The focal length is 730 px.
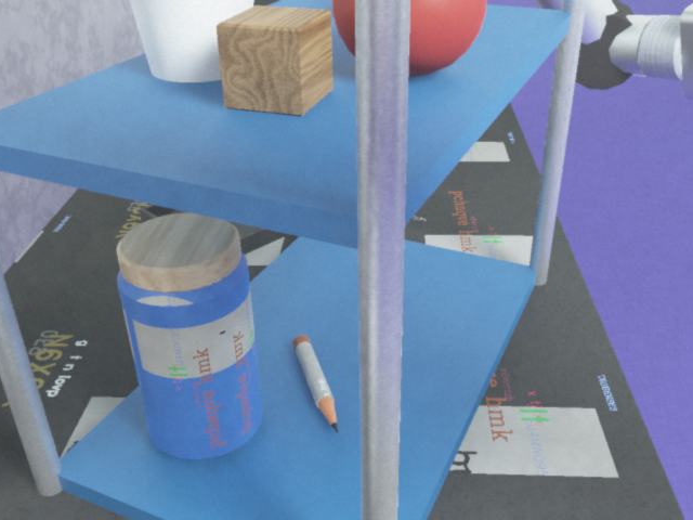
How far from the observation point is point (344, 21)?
0.36 m

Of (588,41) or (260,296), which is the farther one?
(588,41)

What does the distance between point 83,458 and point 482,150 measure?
23.68 inches

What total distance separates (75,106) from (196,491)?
0.22 m

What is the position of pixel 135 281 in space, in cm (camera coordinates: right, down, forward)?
(-10.9, 1.1, 37.9)

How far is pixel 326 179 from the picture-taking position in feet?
0.91

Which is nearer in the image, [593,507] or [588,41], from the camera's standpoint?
[593,507]

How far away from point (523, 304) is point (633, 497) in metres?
0.19

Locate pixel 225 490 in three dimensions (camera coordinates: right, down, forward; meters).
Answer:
(-0.069, 0.132, 0.420)

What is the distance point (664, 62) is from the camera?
79.1cm

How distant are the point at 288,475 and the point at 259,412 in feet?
0.15

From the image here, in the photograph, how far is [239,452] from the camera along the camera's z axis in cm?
44.6

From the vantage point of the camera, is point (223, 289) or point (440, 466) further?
point (440, 466)

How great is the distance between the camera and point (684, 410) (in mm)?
1359

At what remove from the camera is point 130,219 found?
74.3 centimetres

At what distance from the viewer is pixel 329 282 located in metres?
0.61

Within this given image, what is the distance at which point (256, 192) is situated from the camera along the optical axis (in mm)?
269
